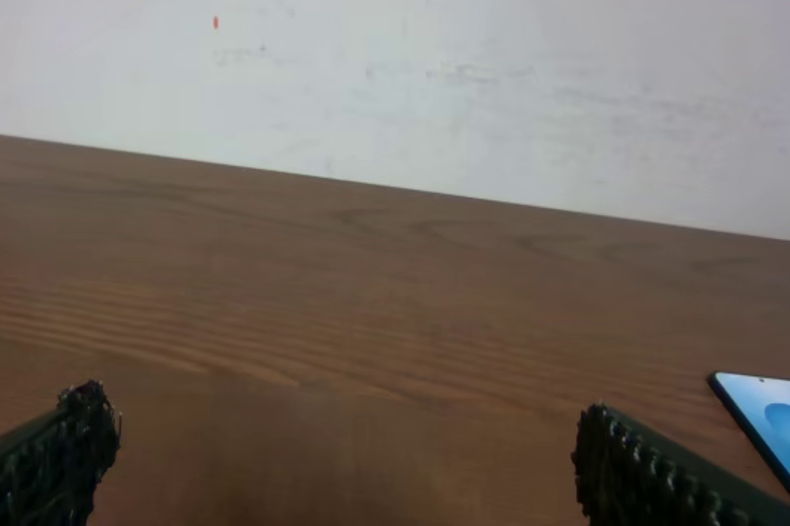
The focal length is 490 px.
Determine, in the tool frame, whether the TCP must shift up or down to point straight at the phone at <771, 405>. down
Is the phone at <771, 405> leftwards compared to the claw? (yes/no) no
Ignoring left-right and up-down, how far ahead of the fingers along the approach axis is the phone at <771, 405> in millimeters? 188
